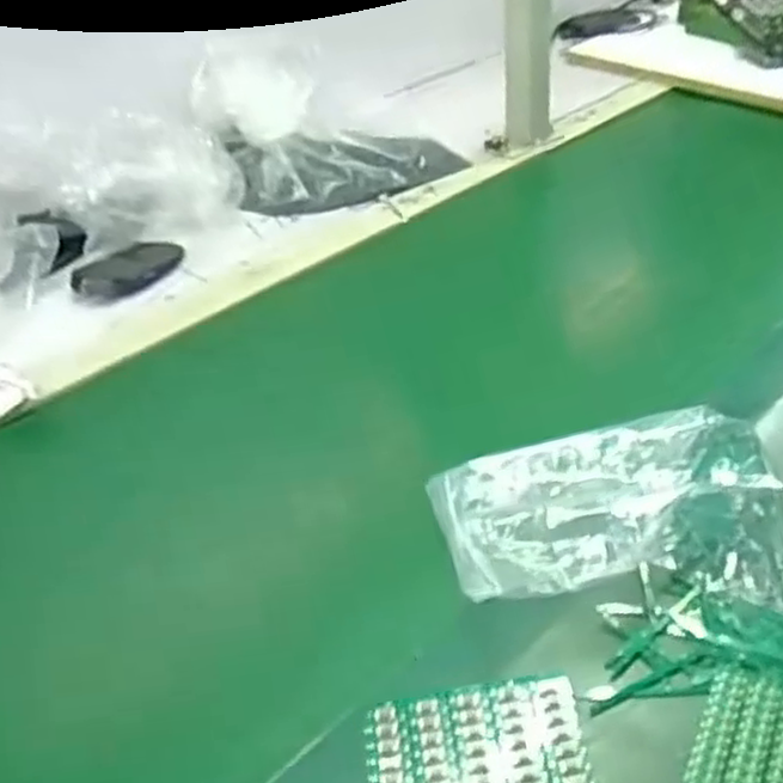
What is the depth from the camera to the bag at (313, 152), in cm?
95.2
